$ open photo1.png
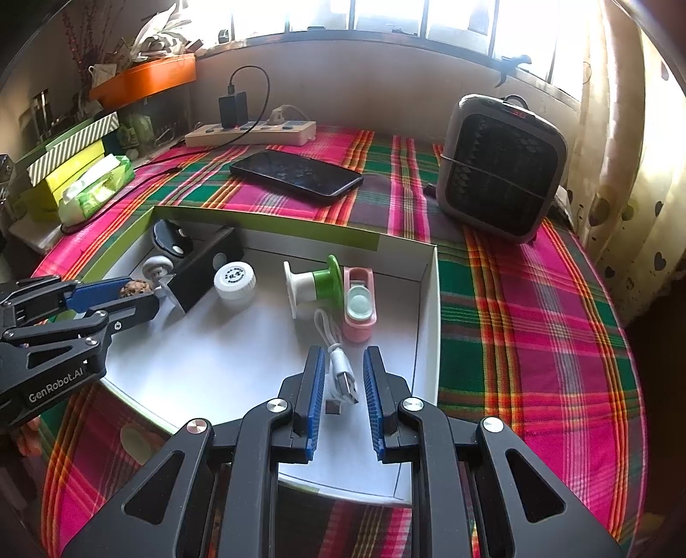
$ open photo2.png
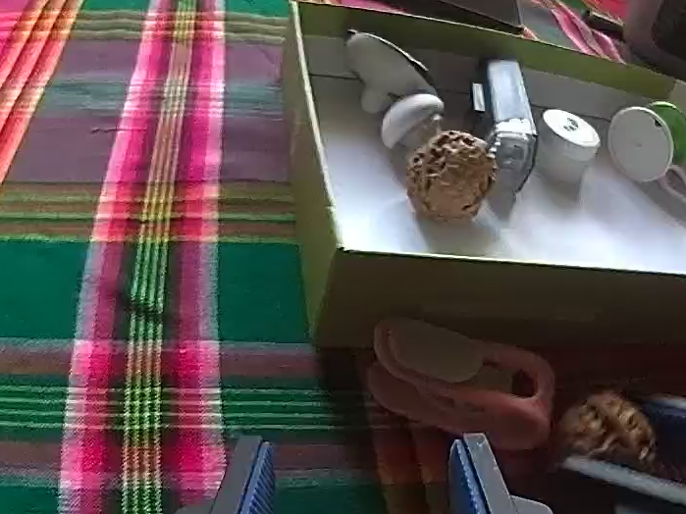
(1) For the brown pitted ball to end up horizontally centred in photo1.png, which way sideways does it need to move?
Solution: Right
